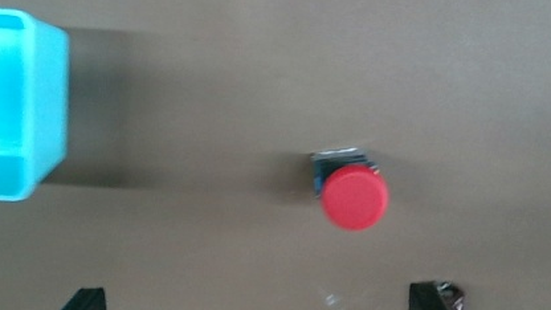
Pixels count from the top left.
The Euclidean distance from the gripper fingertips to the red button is 14 cm.
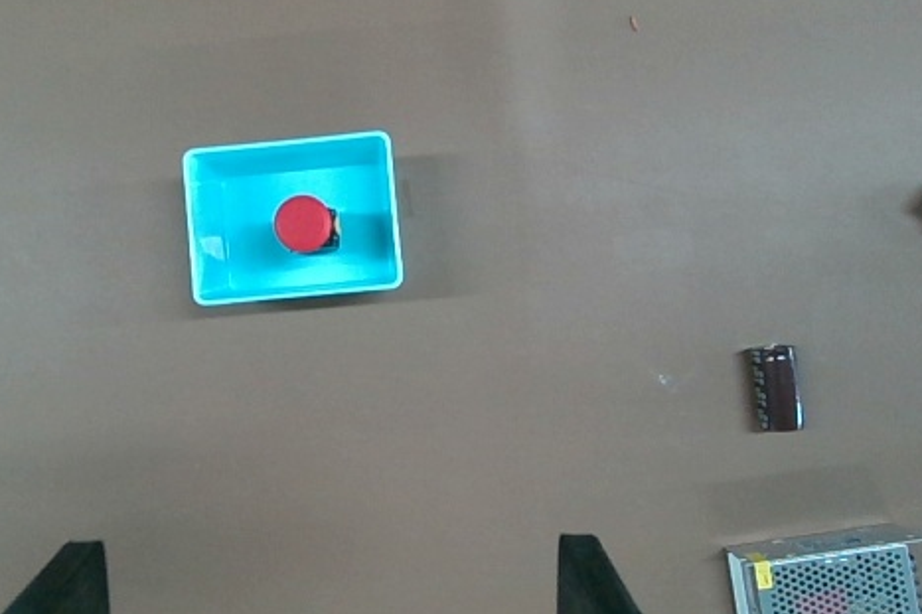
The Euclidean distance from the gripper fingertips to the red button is 36 cm.
